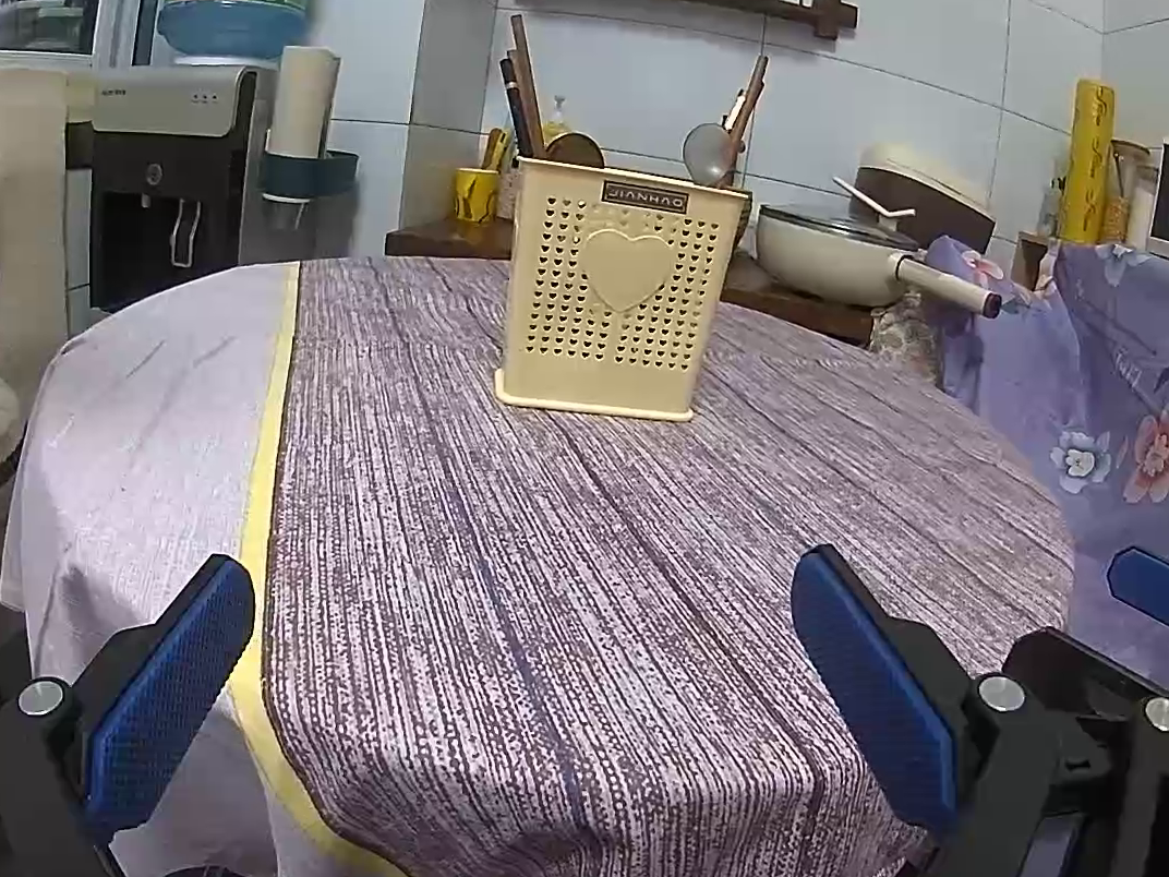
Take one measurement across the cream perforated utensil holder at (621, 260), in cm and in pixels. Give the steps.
True span ≈ 13.1 cm
Opposite edges: (510, 280), (716, 306)
Apparent span = √((716 - 510)² + (306 - 280)²) = 208 px
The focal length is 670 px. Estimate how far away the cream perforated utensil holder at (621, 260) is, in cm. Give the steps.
Distance from the camera = focal length · true span / apparent span = 670 · 13.1 / 208 = 42.2 cm
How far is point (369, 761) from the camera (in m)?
0.17
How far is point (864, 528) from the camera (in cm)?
32.1
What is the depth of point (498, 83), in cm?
139.9
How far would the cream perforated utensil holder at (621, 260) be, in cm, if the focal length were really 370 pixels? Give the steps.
Distance from the camera = focal length · true span / apparent span = 370 · 13.1 / 208 = 23.3 cm
